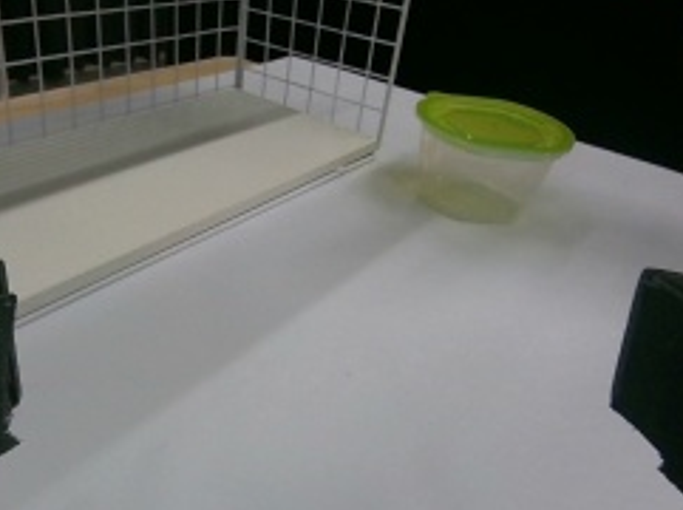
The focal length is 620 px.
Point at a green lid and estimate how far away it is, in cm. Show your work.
Location: (511, 126)
Edge pixels: (422, 119), (572, 132)
Size in pixels = √((572 − 422)² + (132 − 119)²) = 151 px
Physical size ≈ 10.3 cm
Distance = focal length × physical size ÷ size in pixels = 620 × 10.3 ÷ 151 = 42.3 cm
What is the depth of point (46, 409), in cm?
24.6
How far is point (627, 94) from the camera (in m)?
0.66
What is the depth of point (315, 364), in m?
0.29
